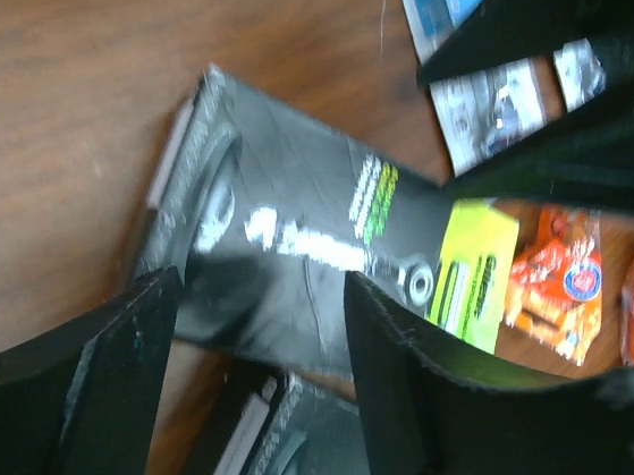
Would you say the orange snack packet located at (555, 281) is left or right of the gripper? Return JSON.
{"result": "right"}

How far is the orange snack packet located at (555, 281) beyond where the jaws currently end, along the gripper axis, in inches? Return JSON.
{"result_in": 3}

